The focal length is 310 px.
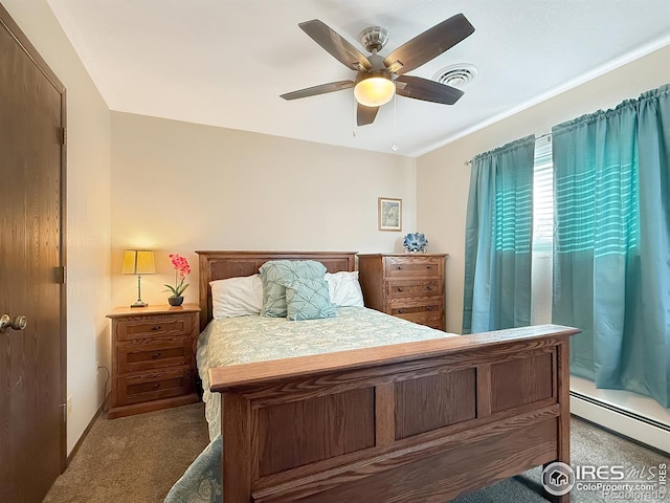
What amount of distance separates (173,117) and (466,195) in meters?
3.13

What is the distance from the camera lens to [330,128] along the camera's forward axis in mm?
3236

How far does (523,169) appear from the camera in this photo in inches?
108

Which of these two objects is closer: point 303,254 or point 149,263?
point 149,263

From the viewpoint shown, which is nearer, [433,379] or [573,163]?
[433,379]

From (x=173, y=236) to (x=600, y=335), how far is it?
356cm

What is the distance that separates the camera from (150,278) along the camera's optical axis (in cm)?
289

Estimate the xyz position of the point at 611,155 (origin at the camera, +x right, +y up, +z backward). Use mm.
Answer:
(1917, 663, -2133)

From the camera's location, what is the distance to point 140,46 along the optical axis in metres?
1.96

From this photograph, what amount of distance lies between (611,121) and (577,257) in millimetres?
971

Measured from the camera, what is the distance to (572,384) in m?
2.41

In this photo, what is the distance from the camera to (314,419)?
1.07 meters

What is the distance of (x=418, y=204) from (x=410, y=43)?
2696 millimetres

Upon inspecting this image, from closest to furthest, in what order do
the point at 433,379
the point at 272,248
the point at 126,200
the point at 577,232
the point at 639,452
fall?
the point at 433,379 → the point at 639,452 → the point at 577,232 → the point at 126,200 → the point at 272,248

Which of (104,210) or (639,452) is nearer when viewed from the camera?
(639,452)

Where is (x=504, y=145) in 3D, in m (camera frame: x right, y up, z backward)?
(1.61, 1.01, -2.94)

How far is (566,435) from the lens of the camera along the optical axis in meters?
1.54

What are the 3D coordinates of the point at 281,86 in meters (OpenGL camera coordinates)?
(-0.42, 1.29, -2.41)

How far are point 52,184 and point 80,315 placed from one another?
903 millimetres

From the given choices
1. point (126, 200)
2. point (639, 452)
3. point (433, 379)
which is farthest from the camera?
point (126, 200)

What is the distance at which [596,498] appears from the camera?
153 cm

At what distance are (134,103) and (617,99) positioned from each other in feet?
12.4

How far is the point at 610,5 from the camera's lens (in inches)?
65.0
